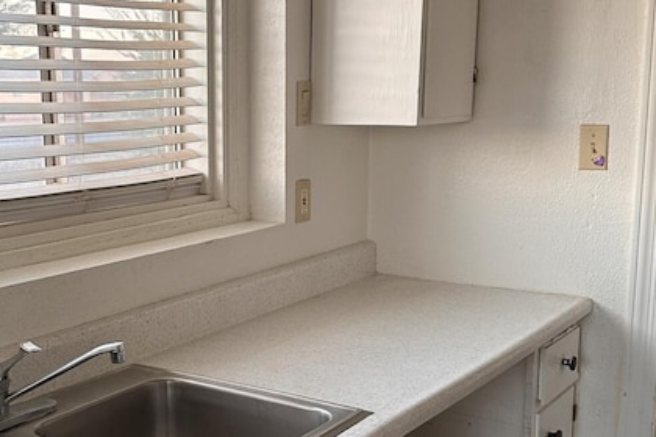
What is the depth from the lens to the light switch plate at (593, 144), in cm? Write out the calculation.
Opposite edges: (594, 123), (593, 171)
Actual size across the line of sight ≈ 12.1 cm
Size in pixels = √((594 - 593)² + (171 - 123)²) = 48 px
Focal length ≈ 940 px
Distance from the camera = focal length × actual size / size in pixels = 940 × 12.1 / 48 = 237.0 cm
